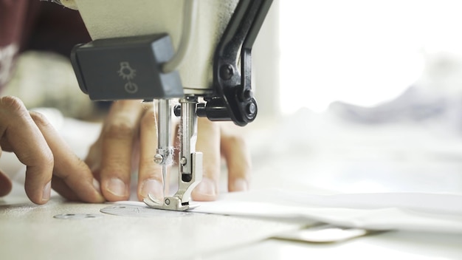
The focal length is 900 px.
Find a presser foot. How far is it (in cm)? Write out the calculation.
Position in the image: (168, 204)
Endpoints: (142, 200), (197, 206)
Apparent size = sqrt((197 - 142)**2 + (206 - 200)**2) = 55 px
Actual size ~ 3.0 cm
Depth = focal length * actual size / apparent size = 900 * 3.0 / 55 = 49.1 cm
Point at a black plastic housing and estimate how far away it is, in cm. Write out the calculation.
Position in the image: (127, 68)
Endpoints: (72, 65), (178, 74)
Apparent size = sqrt((178 - 72)**2 + (74 - 65)**2) = 106 px
Actual size ~ 5.3 cm
Depth = focal length * actual size / apparent size = 900 * 5.3 / 106 = 45.0 cm
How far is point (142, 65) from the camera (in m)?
0.45
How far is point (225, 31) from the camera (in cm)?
47.3
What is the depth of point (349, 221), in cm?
44.9
